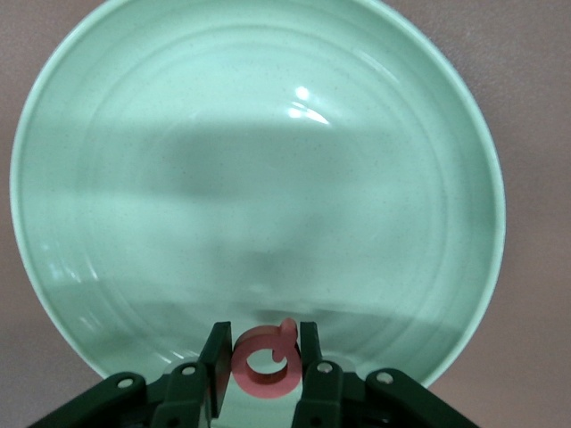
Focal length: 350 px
[request] What's the distance to pixel (487, 382) from the camera position?
[reply] about 6.6 inches
[request] Would you say the plate seen at (259, 178) sits under 4.1 inches away from the camera?
[reply] no
[request] pixel (299, 33) further than 2 inches from cam
[reply] yes
[request] What's the z-distance of pixel (471, 346) from the camera?
[reply] about 6.5 inches
